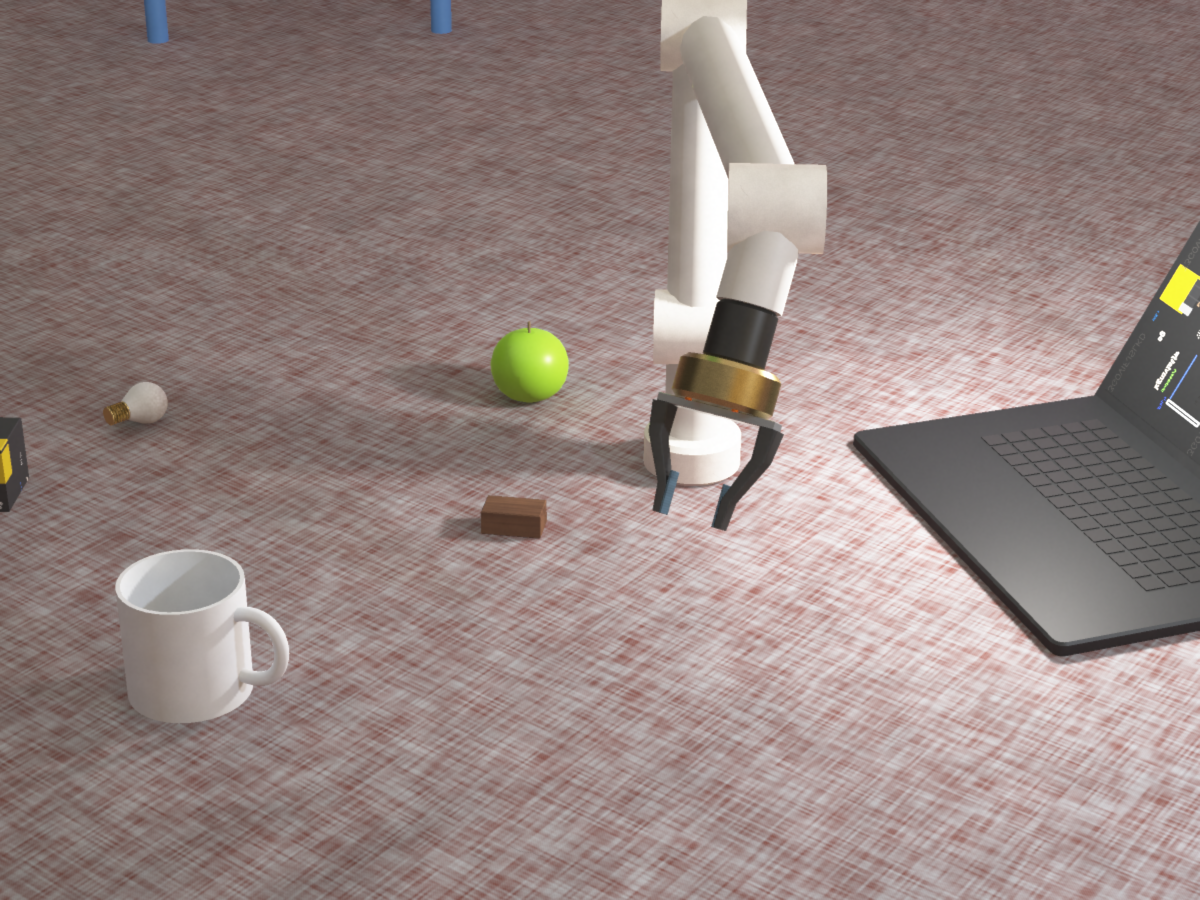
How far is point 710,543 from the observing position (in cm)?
166.9

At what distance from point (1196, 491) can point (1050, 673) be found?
0.298 meters

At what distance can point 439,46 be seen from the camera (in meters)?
2.848

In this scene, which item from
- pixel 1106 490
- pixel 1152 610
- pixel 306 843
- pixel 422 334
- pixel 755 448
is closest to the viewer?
pixel 306 843

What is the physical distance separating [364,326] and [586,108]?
0.689m

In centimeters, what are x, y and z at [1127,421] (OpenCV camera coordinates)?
(45.3, -2.4, 183.6)

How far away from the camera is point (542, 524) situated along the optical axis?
5.506 ft

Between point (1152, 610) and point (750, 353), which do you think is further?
point (1152, 610)

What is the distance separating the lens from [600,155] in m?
2.468

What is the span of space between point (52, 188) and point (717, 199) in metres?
0.974

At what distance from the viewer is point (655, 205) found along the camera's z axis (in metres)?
2.325

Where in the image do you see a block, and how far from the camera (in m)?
[513,516], 1.669 m

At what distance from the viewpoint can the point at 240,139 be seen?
8.239 feet

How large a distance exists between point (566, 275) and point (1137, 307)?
56.3 centimetres

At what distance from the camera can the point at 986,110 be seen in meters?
2.620

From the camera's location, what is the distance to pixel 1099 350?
6.542ft

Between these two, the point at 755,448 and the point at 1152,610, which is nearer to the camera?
the point at 755,448

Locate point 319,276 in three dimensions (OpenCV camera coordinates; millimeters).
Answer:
(-281, -174, 2144)

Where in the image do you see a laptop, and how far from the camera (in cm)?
(1077,488), 172.5 cm
